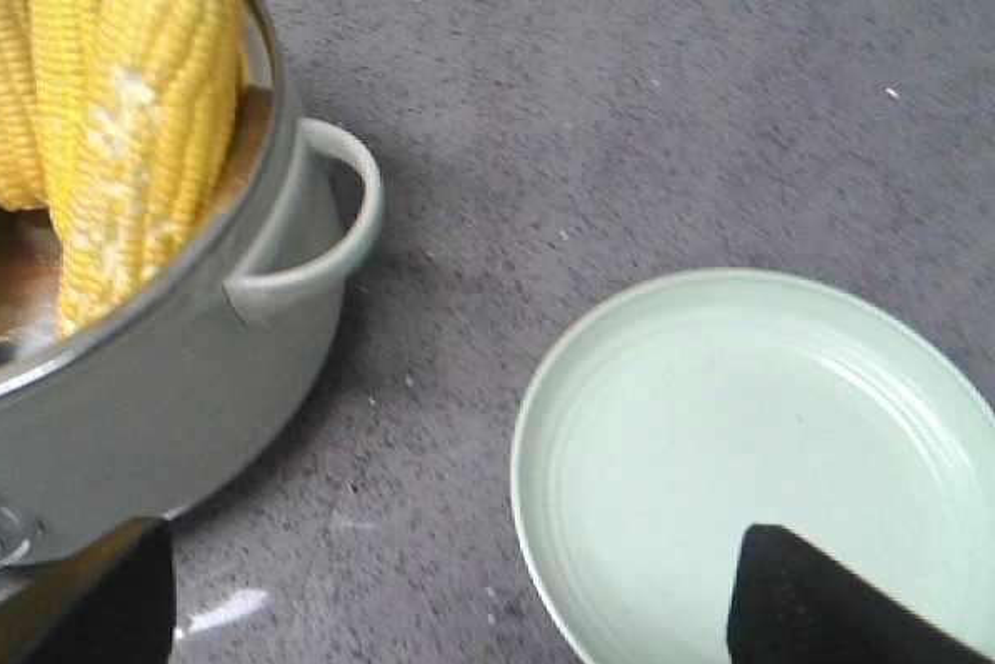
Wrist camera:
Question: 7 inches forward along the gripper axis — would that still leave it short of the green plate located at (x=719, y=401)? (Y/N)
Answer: Y

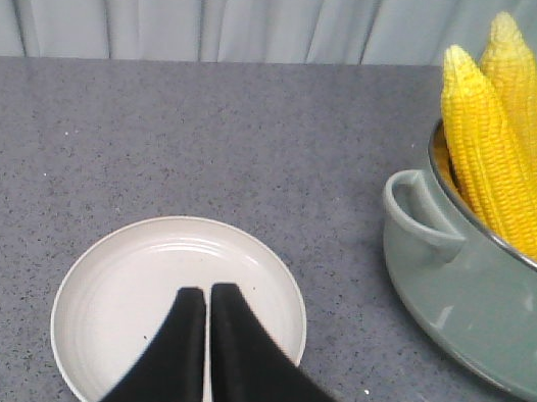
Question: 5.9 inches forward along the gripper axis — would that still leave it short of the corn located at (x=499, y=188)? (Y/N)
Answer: Y

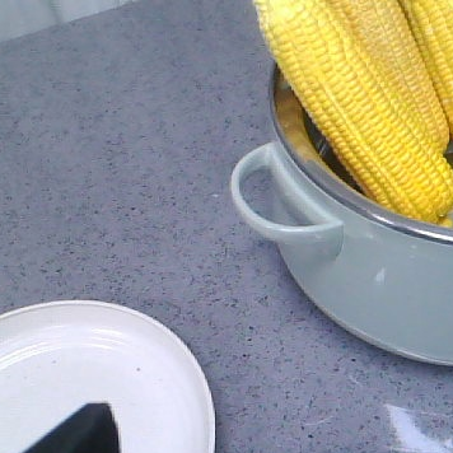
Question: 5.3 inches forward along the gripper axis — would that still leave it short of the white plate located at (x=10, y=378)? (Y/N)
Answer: Y

